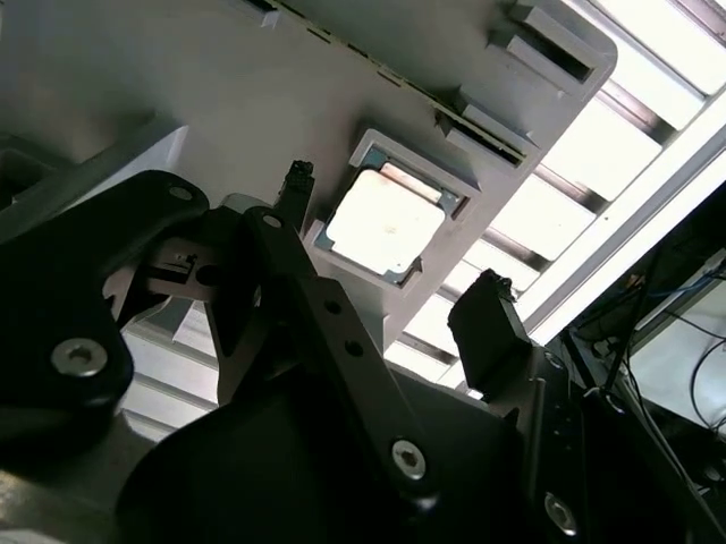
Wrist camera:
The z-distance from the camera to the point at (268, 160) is 202 millimetres.
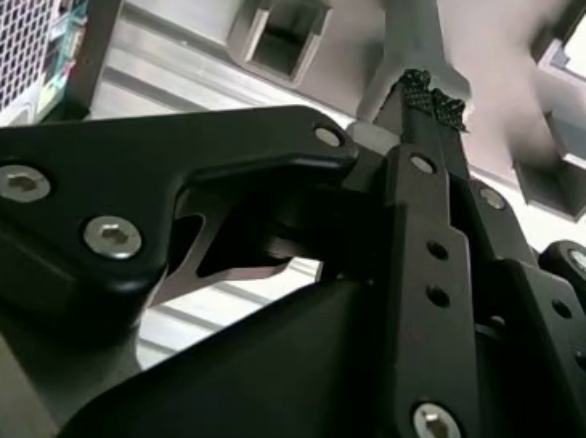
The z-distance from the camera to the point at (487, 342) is 91 millimetres.
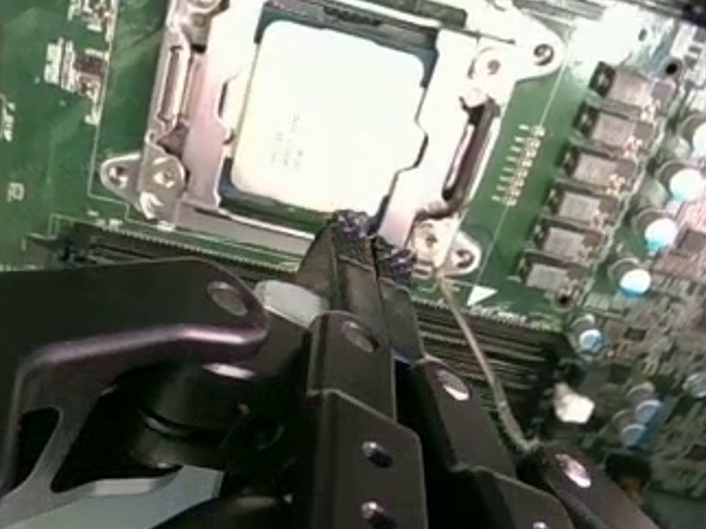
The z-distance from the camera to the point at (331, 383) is 103 millimetres.
